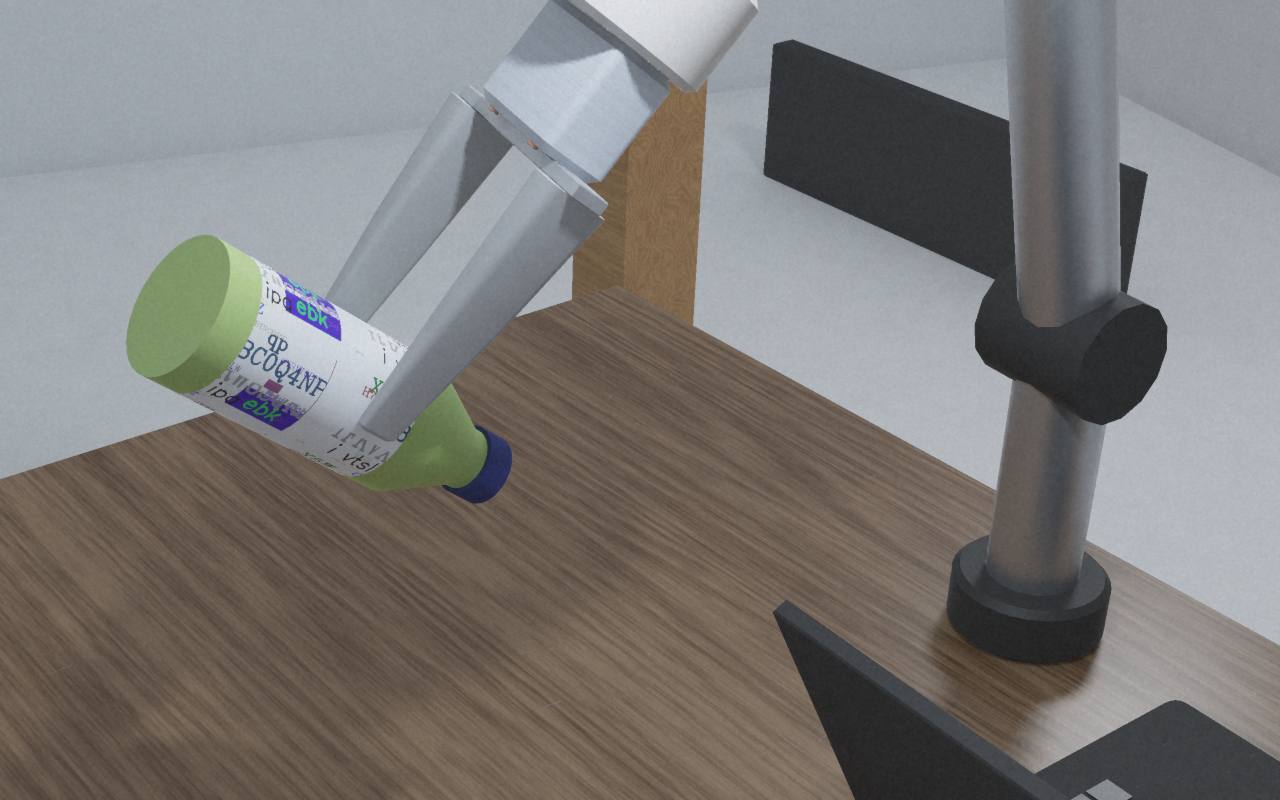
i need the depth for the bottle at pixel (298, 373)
approximately 70.2 cm
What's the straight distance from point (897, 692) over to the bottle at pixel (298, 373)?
approximately 25.3 cm
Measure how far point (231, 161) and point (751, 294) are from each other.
approximately 118.1 cm
